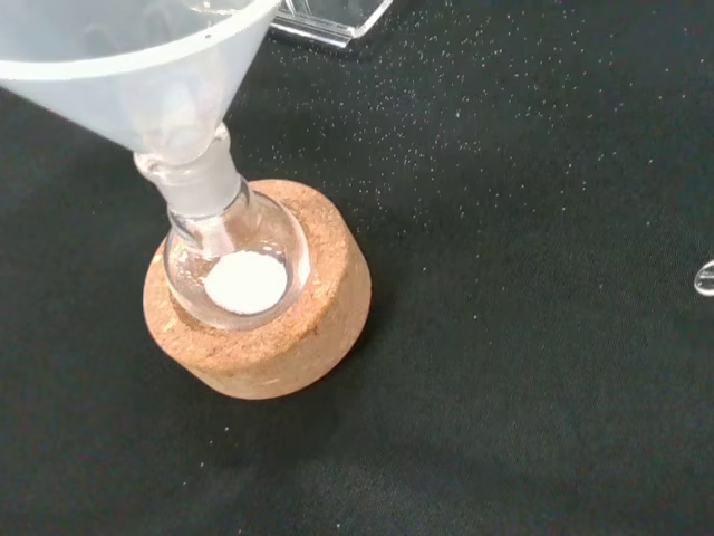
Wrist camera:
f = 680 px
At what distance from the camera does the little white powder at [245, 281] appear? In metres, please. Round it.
That's 0.22 metres.
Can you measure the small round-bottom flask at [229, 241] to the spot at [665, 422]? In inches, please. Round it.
About 6 inches apart.
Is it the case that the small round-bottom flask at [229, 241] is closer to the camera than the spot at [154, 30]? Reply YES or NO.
NO
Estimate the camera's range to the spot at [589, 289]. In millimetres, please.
Estimated at 232 millimetres.
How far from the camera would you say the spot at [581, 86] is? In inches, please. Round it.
The camera is 11 inches from the spot at [581, 86].
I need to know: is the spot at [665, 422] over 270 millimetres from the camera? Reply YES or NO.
NO
